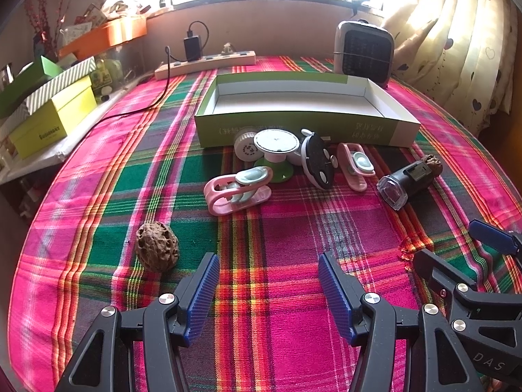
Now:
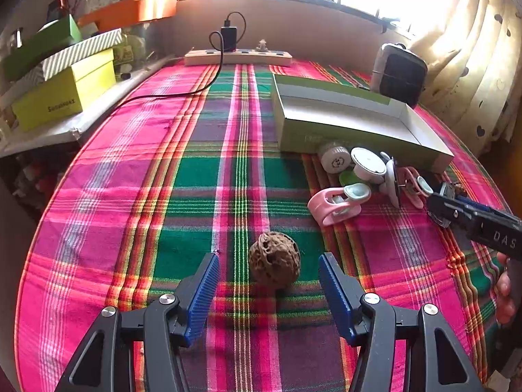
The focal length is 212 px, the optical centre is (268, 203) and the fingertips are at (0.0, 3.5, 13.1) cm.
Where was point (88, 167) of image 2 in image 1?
[62, 184]
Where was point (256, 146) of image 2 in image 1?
[184, 147]
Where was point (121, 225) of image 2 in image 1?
[75, 226]
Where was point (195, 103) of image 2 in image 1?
[149, 116]
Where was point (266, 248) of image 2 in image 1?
[140, 234]
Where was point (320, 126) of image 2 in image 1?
[234, 116]
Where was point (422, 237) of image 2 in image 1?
[360, 223]
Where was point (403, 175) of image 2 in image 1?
[341, 152]
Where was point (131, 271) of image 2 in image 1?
[76, 259]
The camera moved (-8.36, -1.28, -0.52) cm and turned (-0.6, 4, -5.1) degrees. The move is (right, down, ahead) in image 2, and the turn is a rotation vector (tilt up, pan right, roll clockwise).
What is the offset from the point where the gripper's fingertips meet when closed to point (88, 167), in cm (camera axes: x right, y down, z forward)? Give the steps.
Same point in image 1: (62, 184)
Lens distortion: too large to triangulate
Depth by eye ~ 16.2 cm
Right of the camera ~ -19.1 cm
Down from the camera ~ -3.8 cm
From the fingertips = (right, down, depth) - fingertips = (-19.1, -3.8, 16.2) - (0.0, 3.5, 13.1) = (-19.1, -7.3, 3.1) cm
Between the fingers? no
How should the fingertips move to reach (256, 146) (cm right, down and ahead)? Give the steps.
Same point in image 1: (184, 147)
Lens distortion: too large to triangulate
Depth by eye ~ 20.1 cm
Right of the camera ~ -1.2 cm
Down from the camera ~ -5.6 cm
From the fingertips = (right, down, depth) - fingertips = (-1.2, -5.6, 20.1) - (0.0, 3.5, 13.1) = (-1.2, -9.1, 7.0) cm
Between the fingers? no
